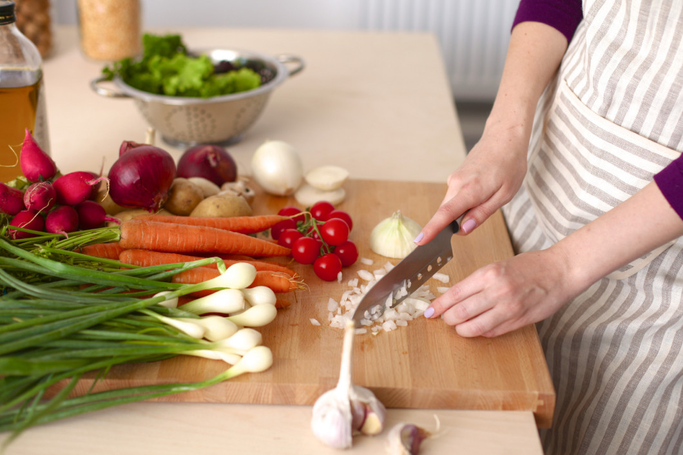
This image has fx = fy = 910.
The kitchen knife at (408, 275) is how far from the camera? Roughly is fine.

92 cm

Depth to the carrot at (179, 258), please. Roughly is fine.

95 cm

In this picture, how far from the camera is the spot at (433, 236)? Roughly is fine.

93 cm

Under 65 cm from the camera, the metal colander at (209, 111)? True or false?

false

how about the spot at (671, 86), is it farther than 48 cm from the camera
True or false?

true

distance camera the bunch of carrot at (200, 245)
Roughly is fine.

97 cm

